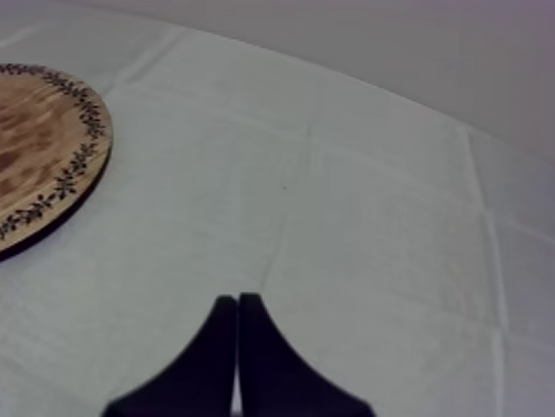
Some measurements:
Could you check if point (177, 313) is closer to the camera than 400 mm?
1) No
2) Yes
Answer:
2)
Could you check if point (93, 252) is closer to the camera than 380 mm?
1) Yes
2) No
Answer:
1)
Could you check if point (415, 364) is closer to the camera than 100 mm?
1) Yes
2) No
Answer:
2)
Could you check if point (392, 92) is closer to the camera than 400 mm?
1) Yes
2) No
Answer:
2)
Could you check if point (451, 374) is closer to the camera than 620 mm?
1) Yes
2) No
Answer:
1)
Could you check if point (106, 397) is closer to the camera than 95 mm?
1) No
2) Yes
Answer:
1)
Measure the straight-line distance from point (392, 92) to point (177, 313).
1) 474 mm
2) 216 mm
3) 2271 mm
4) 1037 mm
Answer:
1)
